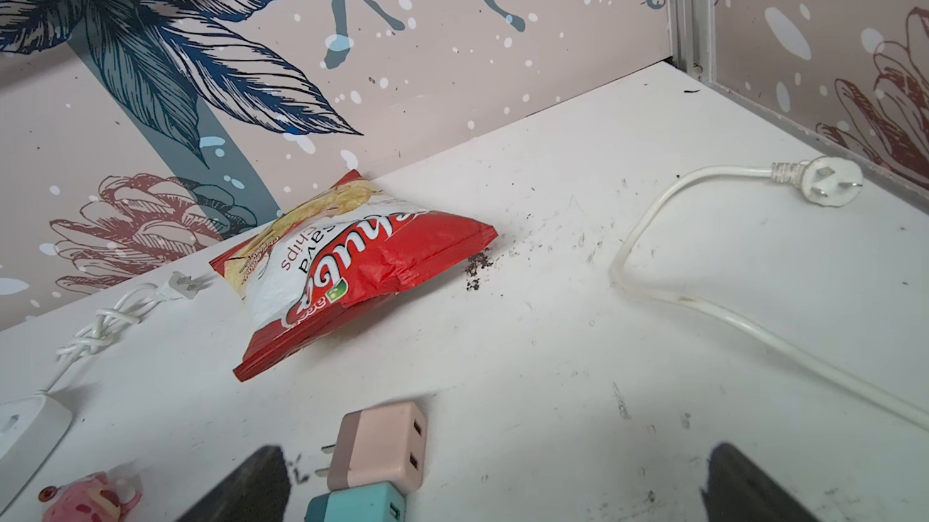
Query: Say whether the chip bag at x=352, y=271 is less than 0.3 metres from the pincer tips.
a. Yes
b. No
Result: a
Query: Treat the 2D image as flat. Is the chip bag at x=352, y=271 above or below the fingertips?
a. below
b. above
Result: b
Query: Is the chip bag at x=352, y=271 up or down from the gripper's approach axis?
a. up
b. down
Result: b
